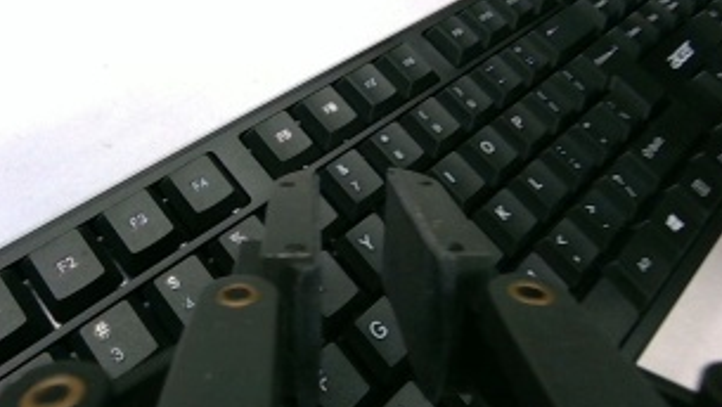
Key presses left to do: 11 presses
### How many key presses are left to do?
11 presses

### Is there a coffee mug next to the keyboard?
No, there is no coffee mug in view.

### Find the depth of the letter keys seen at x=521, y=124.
The depth is 18.2 cm.

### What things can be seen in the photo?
A black keyboard, gripper fingers and a white surface.

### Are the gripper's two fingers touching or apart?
The two fingers are apart, with a gap between them.

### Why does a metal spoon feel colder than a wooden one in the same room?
Metal conducts heat away from your hand faster than wood does.

